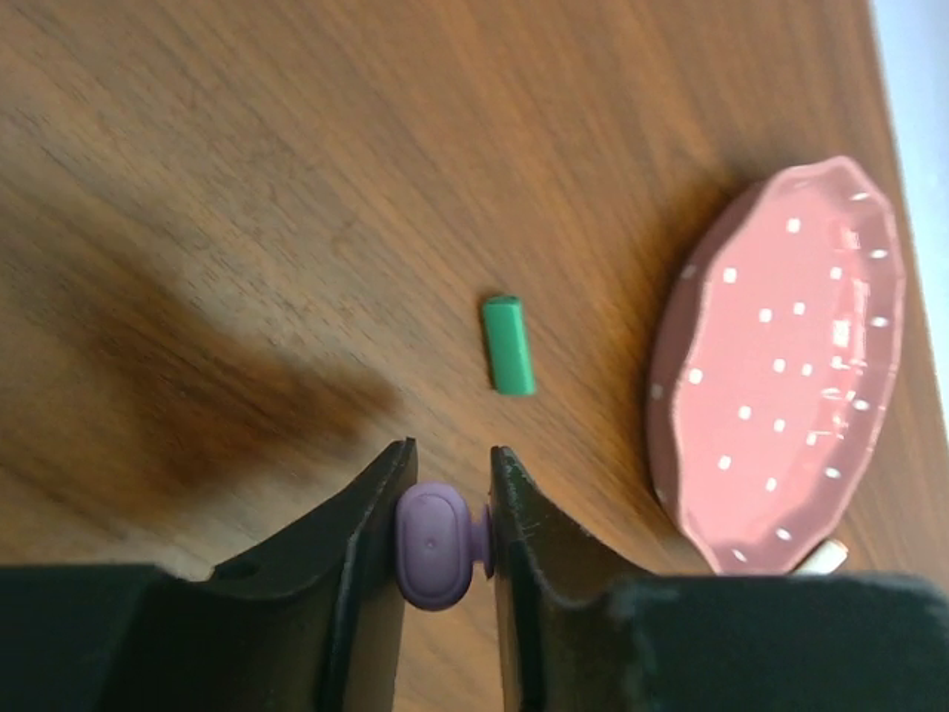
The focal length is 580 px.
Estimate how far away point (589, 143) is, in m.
0.194
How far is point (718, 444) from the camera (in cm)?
25.5
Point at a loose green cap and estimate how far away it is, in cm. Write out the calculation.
Location: (507, 344)
Opposite edges: (499, 296), (515, 396)
Span in pixels = √((515 - 499)² + (396 - 296)²) = 101 px
True span ≈ 3.2 cm
Distance from the camera = focal length · true span / span in pixels = 580 · 3.2 / 101 = 18.4 cm
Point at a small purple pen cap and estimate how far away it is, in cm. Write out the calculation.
Location: (432, 545)
Opposite edges: (444, 482), (444, 610)
Span in pixels = 610 - 482 = 128 px
True span ≈ 2.4 cm
Distance from the camera = focal length · true span / span in pixels = 580 · 2.4 / 128 = 10.9 cm
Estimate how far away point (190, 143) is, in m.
0.127
